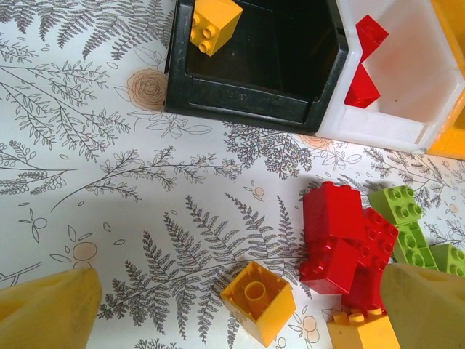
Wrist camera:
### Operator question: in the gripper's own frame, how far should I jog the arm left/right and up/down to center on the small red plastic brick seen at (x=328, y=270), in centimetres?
Right: 5.9cm, then down: 6.3cm

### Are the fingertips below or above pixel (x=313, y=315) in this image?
Above

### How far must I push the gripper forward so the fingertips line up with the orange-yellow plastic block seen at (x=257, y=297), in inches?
2.1in

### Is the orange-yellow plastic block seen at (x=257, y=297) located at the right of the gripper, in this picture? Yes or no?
Yes

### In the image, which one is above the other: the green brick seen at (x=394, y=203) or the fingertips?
The green brick seen at (x=394, y=203)

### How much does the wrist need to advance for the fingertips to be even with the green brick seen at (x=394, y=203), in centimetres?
13.7cm

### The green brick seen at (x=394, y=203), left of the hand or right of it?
Right

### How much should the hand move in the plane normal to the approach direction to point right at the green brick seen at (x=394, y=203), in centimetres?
Right: 13.5cm, then down: 5.5cm

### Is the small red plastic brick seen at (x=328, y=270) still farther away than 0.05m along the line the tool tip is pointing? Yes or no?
Yes

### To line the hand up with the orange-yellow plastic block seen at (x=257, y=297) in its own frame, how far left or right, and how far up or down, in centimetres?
Right: 1.2cm, then down: 7.2cm

